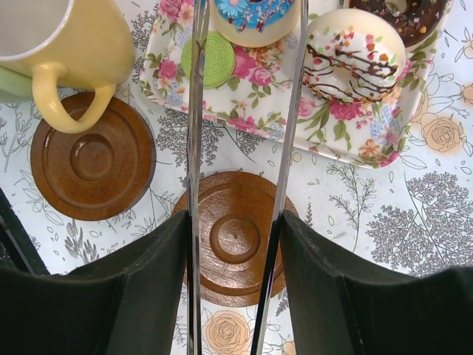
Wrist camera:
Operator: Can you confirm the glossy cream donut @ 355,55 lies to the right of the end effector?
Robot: Yes
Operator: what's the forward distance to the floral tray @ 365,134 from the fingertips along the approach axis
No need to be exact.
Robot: Estimated 95 millimeters.
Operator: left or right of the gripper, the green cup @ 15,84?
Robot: Pretty sure it's left.
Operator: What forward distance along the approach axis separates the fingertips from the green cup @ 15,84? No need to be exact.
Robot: I'd say 79 millimeters.
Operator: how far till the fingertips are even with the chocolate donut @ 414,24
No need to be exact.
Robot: Still 131 millimeters.
